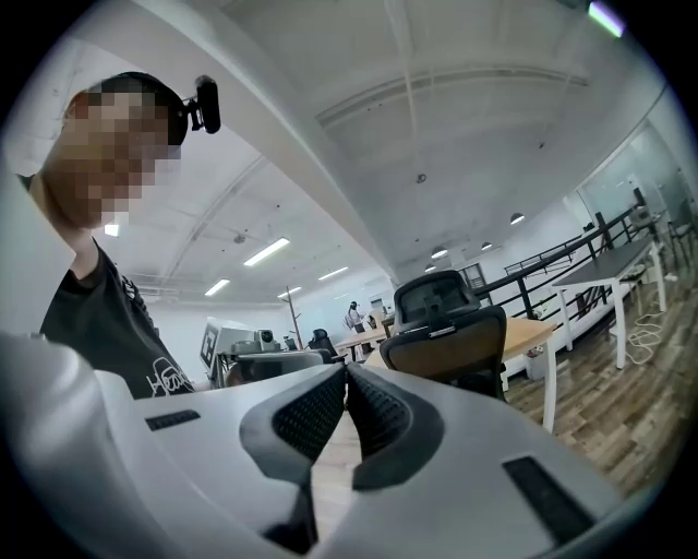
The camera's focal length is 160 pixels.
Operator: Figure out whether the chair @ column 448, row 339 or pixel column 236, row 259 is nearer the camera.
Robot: chair @ column 448, row 339
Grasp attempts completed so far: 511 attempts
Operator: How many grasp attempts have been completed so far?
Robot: 511 attempts
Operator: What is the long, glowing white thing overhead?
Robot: It is a ceiling light.
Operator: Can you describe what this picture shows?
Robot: A fisheye view past a gripper's closed jaws shows a bright white office with desks, chairs and a wood-look floor, and a person with a pixelated face leaning in on the left.
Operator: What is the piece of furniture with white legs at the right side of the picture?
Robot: It is a table with a dark top.
